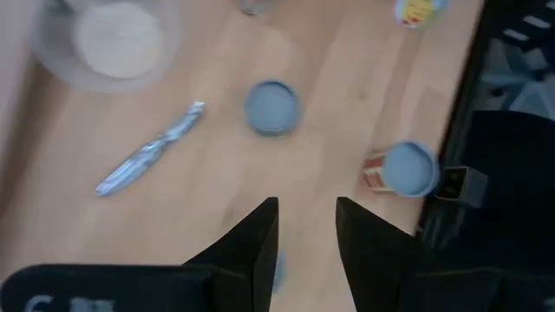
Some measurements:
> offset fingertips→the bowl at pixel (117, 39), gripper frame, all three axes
Left by 21.1 cm / up by 7.7 cm / forward by 27.3 cm
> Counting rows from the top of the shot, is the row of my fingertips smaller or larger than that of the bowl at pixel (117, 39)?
Larger
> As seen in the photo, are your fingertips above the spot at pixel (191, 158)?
No
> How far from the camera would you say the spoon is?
34.0 cm
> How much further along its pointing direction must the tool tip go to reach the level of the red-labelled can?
20.1 cm
